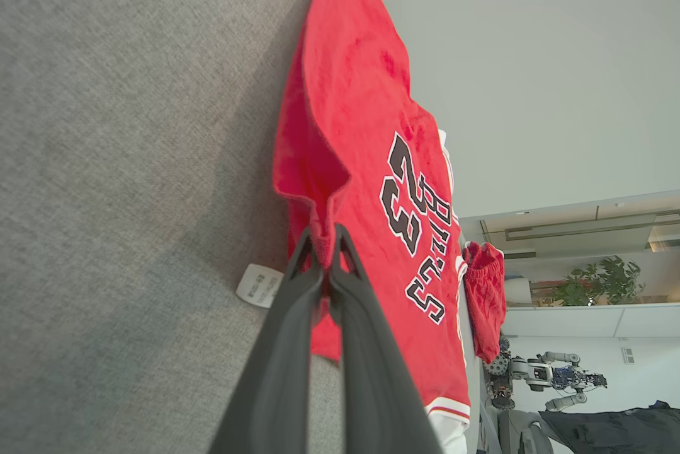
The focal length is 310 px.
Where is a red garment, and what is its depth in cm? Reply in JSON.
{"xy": [483, 281], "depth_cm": 47.3}
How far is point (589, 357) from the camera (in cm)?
251.5
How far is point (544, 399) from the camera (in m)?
2.225
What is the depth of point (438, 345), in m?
0.285
